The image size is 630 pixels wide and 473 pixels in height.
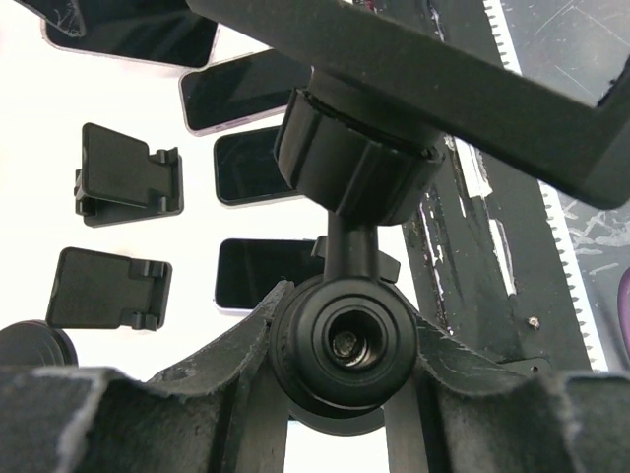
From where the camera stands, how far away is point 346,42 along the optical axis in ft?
0.242

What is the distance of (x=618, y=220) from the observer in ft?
1.205

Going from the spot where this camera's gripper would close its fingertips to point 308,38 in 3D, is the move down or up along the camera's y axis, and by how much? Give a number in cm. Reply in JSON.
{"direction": "up", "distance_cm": 5.5}

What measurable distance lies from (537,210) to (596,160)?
0.364m

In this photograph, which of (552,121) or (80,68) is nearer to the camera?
(552,121)

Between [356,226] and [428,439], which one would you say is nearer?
[428,439]

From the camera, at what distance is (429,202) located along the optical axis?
1.343ft

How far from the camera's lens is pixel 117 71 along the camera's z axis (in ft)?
1.671

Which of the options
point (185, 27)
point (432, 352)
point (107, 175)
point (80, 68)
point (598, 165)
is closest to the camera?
point (598, 165)

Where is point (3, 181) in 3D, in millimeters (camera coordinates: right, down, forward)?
(-362, -64, 517)

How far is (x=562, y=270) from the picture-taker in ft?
1.215

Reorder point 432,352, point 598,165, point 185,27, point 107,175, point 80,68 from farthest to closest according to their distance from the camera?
point 80,68, point 185,27, point 107,175, point 432,352, point 598,165

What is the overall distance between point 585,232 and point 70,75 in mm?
589

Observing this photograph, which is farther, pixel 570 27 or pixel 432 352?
pixel 570 27

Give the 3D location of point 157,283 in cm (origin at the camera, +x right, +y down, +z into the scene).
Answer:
(-15.9, 4.8, 44.4)

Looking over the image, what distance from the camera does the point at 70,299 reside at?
372mm

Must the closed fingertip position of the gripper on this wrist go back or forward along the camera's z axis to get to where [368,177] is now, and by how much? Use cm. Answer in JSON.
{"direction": "back", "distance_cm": 6.2}

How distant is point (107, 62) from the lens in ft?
1.688

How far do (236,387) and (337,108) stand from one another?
0.181 feet

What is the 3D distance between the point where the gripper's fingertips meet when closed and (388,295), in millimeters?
66

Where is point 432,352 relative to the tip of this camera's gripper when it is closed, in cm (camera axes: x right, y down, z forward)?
(1.6, 0.4, -6.4)

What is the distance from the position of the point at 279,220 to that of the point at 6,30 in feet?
1.444

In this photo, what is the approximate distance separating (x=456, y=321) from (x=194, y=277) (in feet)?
0.867

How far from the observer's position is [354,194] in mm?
90

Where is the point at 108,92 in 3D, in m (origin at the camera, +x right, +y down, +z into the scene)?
(-0.238, -0.167, 0.507)

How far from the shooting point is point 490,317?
379 millimetres

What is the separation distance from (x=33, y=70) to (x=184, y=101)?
214 mm
